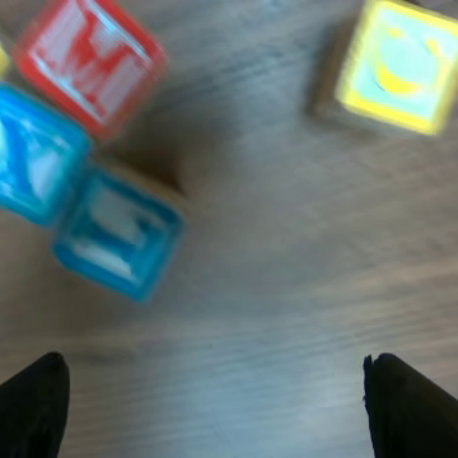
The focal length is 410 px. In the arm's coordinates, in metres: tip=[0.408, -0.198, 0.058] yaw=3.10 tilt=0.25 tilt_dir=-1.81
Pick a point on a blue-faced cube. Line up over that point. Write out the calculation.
Blue-faced cube: at (22, 150)
Going straight down, the gripper lands at: (203, 284)
Gap right in the picture ≈ -0.051 m
Gap up in the picture ≈ 0.050 m
Picture right, in the arm's axes = (cos(yaw), sin(yaw)) = (cos(3.10), sin(3.10)) = (-0.999, 0.042)
Picture up, in the arm's axes = (-sin(yaw), cos(yaw)) = (-0.042, -0.999)
Move = gap right × picture right + gap up × picture up = -0.051 × (-0.999, 0.042) + 0.050 × (-0.042, -0.999) = (0.049, -0.052) m
Target = tip + move = (0.408, -0.198) + (0.049, -0.052) = (0.457, -0.250) m
Length of the move = √(0.049² + (-0.052)²) = 0.071 m
Already lined up (within 0.02 m)? 0.071 ≥ 0.02, so no
